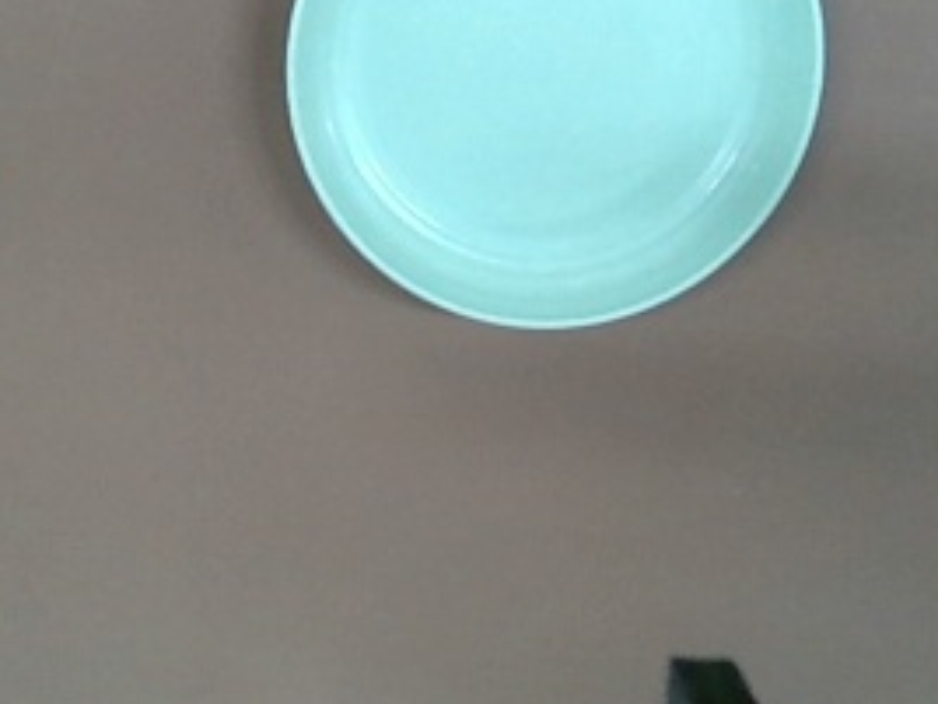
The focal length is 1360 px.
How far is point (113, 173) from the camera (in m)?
0.53
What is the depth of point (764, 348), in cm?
55.5
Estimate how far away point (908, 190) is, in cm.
53.9
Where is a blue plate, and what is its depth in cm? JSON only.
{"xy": [558, 47], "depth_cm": 51.8}
